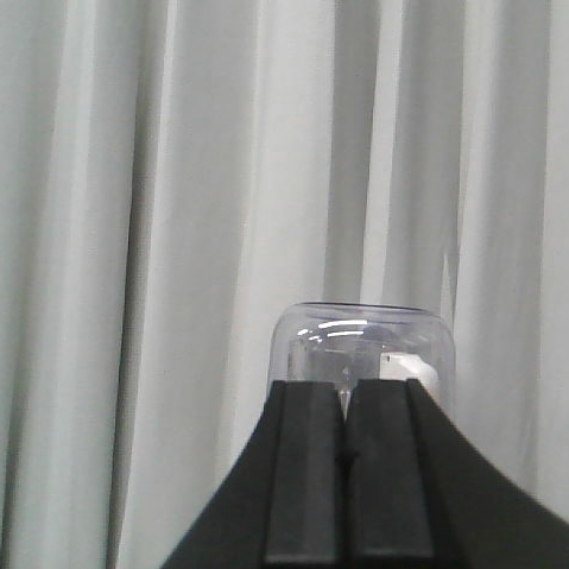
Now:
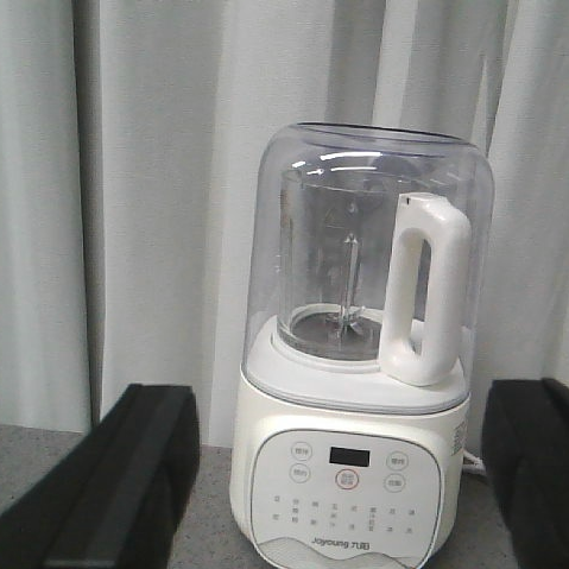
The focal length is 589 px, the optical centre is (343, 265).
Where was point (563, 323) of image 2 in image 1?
[535, 470]
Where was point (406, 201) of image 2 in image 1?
[387, 359]
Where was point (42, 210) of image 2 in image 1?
[87, 381]
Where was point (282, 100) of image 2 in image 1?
[288, 286]
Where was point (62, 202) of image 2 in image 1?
[104, 373]
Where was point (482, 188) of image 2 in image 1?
[446, 347]
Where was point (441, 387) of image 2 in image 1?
hidden
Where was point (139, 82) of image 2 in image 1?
[177, 276]
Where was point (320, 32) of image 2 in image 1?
[317, 236]
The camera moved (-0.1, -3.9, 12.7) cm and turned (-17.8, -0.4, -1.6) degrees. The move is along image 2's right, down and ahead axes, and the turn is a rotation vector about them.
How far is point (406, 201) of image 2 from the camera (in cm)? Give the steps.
Match in image 1: (387, 359)
Lens distortion: small
Corrected for the turn = (387, 359) rotated by (17.8, 0.4, 1.6) degrees = (391, 176)
Shift in y = 176 − 201 = -25 px
Pixels from centre = 176 − 265 = -89 px
Depth = (focal length × move down − pixels from centre × move ahead) ÷ shift = (589 × (-3.9) − (-89) × 12.7) ÷ (-25) = (-2297.1 − (-1130.3)) ÷ (-25) = -1166.8 ÷ (-25) = 46.7 cm
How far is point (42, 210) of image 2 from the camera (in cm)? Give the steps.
Match in image 1: (87, 381)
Lens distortion: small
Corrected for the turn = (87, 381) rotated by (17.8, 0.4, 1.6) degrees = (94, 189)
Shift in x = 94 − 42 = 52 px
Pixels from centre = 94 − 343 = -249 px
Depth = (focal length × move right − pixels from centre × move ahead) ÷ shift = (589 × (-0.1) − (-249) × 12.7) ÷ 52 = (-58.9 − (-3162.3)) ÷ 52 = 3103.4 ÷ 52 = 59.7 cm
